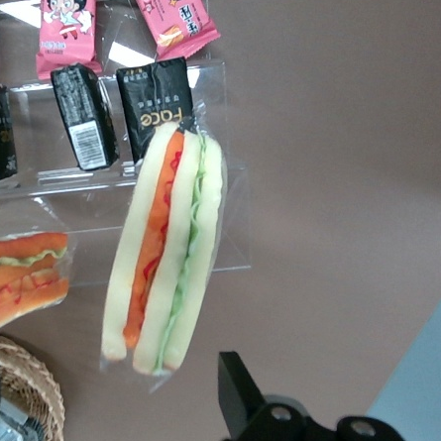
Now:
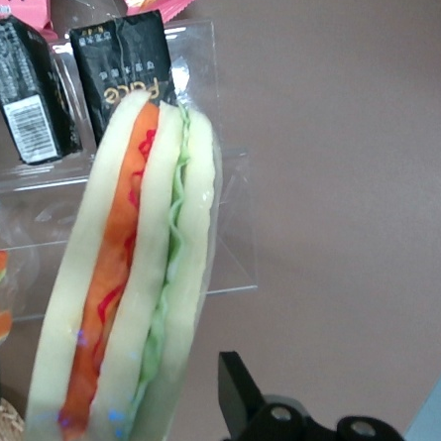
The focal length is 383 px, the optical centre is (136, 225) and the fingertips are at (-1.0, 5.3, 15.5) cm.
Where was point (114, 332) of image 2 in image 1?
[154, 285]
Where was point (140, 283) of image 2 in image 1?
[171, 256]
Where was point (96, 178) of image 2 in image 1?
[141, 185]
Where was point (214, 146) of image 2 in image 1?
[222, 163]
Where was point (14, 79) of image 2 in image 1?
[77, 108]
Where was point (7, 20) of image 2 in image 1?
[75, 66]
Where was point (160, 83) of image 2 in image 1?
[183, 113]
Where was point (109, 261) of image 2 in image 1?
[151, 240]
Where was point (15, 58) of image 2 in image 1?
[79, 94]
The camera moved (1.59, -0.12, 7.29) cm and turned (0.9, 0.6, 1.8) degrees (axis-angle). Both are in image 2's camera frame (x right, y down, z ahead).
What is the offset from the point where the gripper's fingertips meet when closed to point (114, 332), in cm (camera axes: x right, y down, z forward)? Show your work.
Match in image 1: (154, 285)
Lens distortion: small
Without the rotation = (154, 285) rotated by (-0.9, -0.6, -1.8) degrees = (152, 291)
Shift in y = 291 - 332 = -41 px
Pixels from centre = 291 - 225 = 66 px
Depth = (focal length × move down - pixels from centre × move ahead) / shift = (383 × (-0.12) - 66 × 7.29) / (-41) = (-45.96 - 481.14) / (-41) = -527.1 / (-41) = 12.9 cm
Right of the camera = (x - centre x) × depth / focal length = (114 - 136) × 12.9 / 383 = -0.7 cm
Down from the camera = (y - centre y) × depth / focal length = (332 - 225) × 12.9 / 383 = 3.6 cm
From the fingertips = (right, down, depth) - fingertips = (-0.7, 3.6, 12.9) - (-1.0, 5.3, 15.5) = (0.3, -1.7, -2.6) cm
Would closing now pinch that exact spot? no
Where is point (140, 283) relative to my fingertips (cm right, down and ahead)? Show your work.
Match in image 1: (171, 256)
Lens distortion: small
Without the rotation = (171, 256) rotated by (-0.9, -0.6, -1.8) degrees = (168, 261)
Shift in x = 168 - 140 = 28 px
Pixels from centre = 168 - 136 = 32 px
Depth = (focal length × move right - pixels from centre × move ahead) / shift = (383 × 1.59 - 32 × 7.29) / 28 = (608.97 - 233.28) / 28 = 375.69 / 28 = 13.4 cm
Right of the camera = (x - centre x) × depth / focal length = (140 - 136) × 13.4 / 383 = 0.1 cm
Down from the camera = (y - centre y) × depth / focal length = (283 - 225) × 13.4 / 383 = 2.0 cm
From the fingertips = (right, down, depth) - fingertips = (0.1, 2.0, 13.4) - (-1.0, 5.3, 15.5) = (1.1, -3.3, -2.1) cm
Would closing now pinch that exact spot? no
